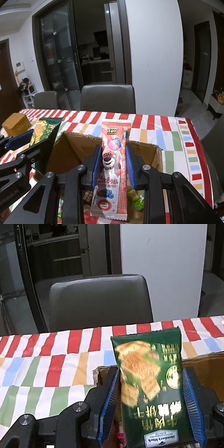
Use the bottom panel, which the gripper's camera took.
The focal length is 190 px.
What's the camera depth reading for the open cardboard box at (218, 367)? No need to be exact. 23 centimetres
Please tell me the depth of the green cracker packet at (153, 391) as seen from the camera. No need to be exact. 11 centimetres
Can you tell me which is farther away, point (91, 231) or point (213, 306)? point (213, 306)
